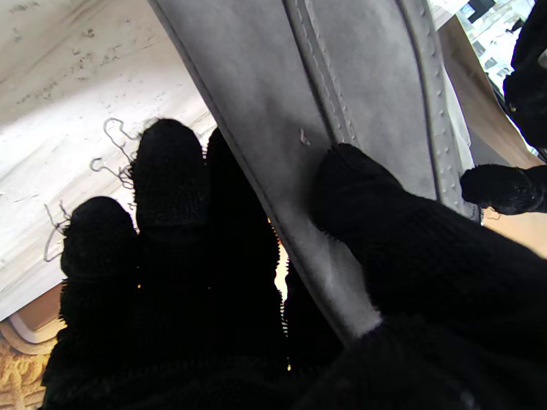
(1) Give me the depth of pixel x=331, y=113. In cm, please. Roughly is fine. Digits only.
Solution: 11
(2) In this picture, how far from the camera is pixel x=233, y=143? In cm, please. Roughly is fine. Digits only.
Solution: 9
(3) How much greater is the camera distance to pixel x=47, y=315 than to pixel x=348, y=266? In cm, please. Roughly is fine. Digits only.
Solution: 31
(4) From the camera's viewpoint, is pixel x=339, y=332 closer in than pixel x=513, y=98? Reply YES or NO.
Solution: YES
